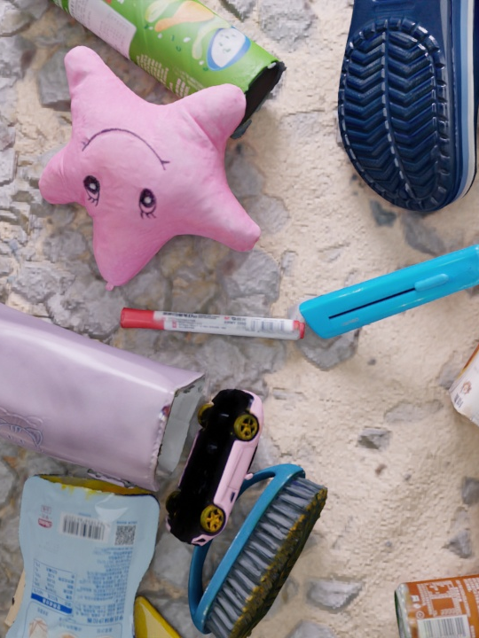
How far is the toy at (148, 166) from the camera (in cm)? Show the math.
Opposite edges: (105, 64), (107, 289)
Actual size ≈ 17.2 cm
Size in the image = √((107 - 105)² + (289 - 64)²) = 225 px
Focal length ≈ 810 px
Distance from the camera = focal length · actual size / size in the image = 810 · 17.2 / 225 = 61.9 cm
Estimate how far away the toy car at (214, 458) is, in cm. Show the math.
Opposite edges: (244, 389), (185, 543)
Actual size ≈ 12.4 cm
Size in the image = √((244 - 185)² + (543 - 389)²) = 165 px
Distance from the camera = focal length · actual size / size in the image = 810 · 12.4 / 165 = 60.9 cm
